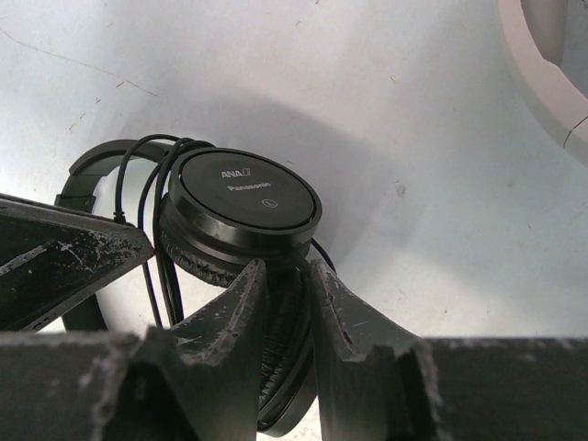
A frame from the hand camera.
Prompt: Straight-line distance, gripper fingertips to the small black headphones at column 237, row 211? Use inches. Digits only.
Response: 1.1

